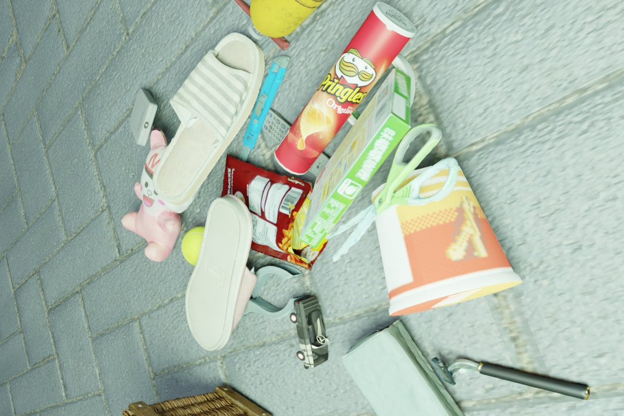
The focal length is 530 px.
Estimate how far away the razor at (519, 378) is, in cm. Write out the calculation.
Edges: (434, 368), (588, 386)
True size across the line of sight: about 15.5 cm
Apparent size = sqrt((588 - 434)^2 + (386 - 368)^2) = 155 px
Depth = focal length * true size / apparent size = 530 * 15.5 / 155 = 53.0 cm
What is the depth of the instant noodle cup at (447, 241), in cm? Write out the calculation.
Edges: (388, 312), (503, 250)
True size across the line of sight: about 12.9 cm
Apparent size = sqrt((503 - 388)^2 + (312 - 250)^2) = 131 px
Depth = focal length * true size / apparent size = 530 * 12.9 / 131 = 52.2 cm
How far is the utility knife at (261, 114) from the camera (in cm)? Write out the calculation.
Edges: (284, 56), (240, 158)
True size across the line of sight: about 16.2 cm
Apparent size = sqrt((284 - 240)^2 + (158 - 56)^2) = 111 px
Depth = focal length * true size / apparent size = 530 * 16.2 / 111 = 77.4 cm
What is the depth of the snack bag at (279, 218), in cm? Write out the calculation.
Edges: (226, 156), (310, 269)
True size across the line of sight: about 19.8 cm
Apparent size = sqrt((310 - 226)^2 + (269 - 156)^2) = 141 px
Depth = focal length * true size / apparent size = 530 * 19.8 / 141 = 74.4 cm
